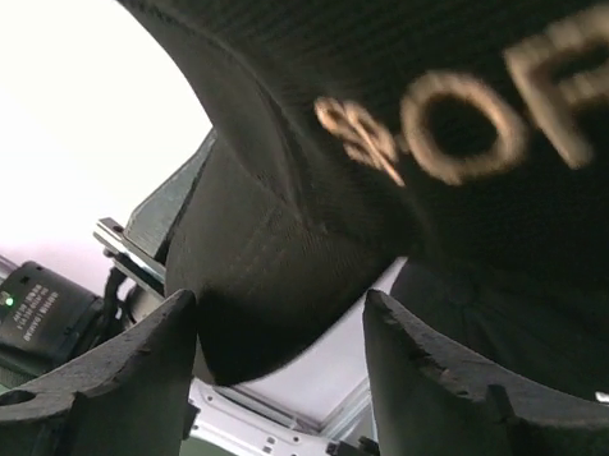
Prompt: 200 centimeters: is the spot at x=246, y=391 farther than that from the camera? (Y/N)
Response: N.

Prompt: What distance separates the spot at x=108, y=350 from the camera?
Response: I'd say 9.4 centimeters.

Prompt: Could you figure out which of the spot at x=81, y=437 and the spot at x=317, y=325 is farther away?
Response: Probably the spot at x=317, y=325.

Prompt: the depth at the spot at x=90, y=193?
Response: Depth: 73.9 centimeters.

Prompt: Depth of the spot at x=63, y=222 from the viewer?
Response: The spot at x=63, y=222 sits about 76.5 centimeters away.

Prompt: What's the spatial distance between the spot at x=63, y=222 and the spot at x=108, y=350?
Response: It's about 75.4 centimeters.

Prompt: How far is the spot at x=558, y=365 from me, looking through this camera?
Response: That's 28.5 centimeters.

